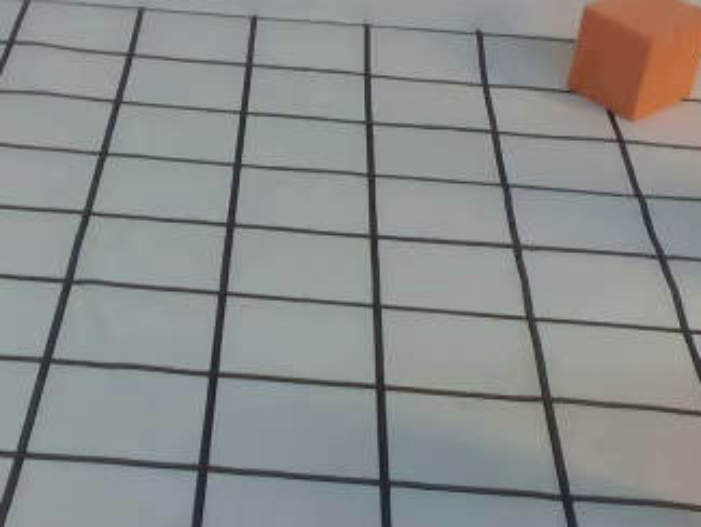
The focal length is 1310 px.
Query: If I'm looking through this camera, how far away is the spot at pixel x=136, y=193, in meters? Round it. Number only.
Result: 0.44
Query: For this image, determine the depth of the spot at pixel x=65, y=9. Report lengths in meters. Round it. Number only.
Result: 0.54
Query: Need depth of the spot at pixel x=39, y=83 from the camera. Report lengths in meters. Round it. Number only.
Result: 0.49
Query: between the spot at pixel x=249, y=407 and the spot at pixel x=425, y=61 which is further from camera
Result: spot at pixel x=425, y=61
Query: What's the camera's distance to the spot at pixel x=654, y=290, in meters? Round it. Number only.
Result: 0.42
Query: what's the real distance the spot at pixel x=654, y=290 to the spot at pixel x=425, y=61
Report lengths in meters. Round it. Number only.
Result: 0.16
Query: Please determine how far apart the spot at pixel x=39, y=83 and the spot at pixel x=249, y=407 are. Report lengths in meters. Round it. Number only.
Result: 0.19
